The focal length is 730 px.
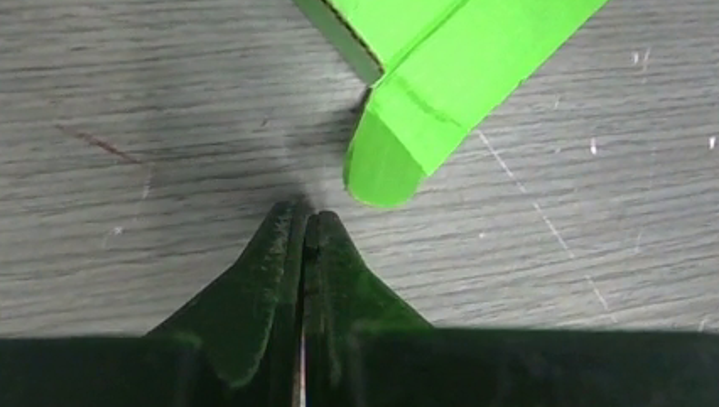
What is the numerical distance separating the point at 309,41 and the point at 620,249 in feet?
0.321

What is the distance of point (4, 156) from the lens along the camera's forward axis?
129mm

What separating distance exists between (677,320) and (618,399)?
18.7cm

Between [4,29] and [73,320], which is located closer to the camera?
[4,29]

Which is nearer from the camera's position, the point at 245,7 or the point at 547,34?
the point at 245,7

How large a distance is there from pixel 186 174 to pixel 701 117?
0.123 meters

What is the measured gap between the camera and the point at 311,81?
143 mm

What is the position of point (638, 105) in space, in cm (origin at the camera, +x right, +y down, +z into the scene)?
(6.5, -2.3, 17.3)

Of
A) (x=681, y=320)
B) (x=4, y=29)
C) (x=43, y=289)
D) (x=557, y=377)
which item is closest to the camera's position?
(x=557, y=377)

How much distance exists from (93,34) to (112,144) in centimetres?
2.1

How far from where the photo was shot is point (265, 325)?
3.36 inches

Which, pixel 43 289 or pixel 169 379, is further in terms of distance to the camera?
pixel 43 289

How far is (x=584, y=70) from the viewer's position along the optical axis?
0.537ft

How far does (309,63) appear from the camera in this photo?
0.142 meters

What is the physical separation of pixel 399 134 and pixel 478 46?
2.4cm

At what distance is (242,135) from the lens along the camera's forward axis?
0.469 ft

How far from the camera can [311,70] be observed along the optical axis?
5.61 inches

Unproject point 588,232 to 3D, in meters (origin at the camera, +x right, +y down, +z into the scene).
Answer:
(0.055, 0.007, 0.182)

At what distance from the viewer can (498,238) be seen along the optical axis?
0.570 ft

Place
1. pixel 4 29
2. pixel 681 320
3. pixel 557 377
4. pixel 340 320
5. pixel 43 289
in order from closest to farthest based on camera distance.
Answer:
pixel 557 377 → pixel 340 320 → pixel 4 29 → pixel 43 289 → pixel 681 320

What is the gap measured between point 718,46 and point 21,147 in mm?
155

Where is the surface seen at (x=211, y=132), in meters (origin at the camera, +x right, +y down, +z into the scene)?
(-0.029, -0.014, 0.141)

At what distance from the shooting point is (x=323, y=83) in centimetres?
14.4
